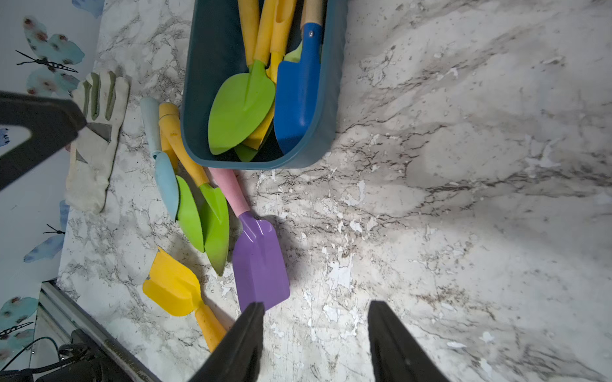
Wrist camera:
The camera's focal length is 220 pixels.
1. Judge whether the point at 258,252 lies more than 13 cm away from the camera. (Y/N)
Y
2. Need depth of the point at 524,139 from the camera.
The camera is 15.8 cm from the point at 524,139.
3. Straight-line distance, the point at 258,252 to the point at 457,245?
Straight line: 18.8 cm.
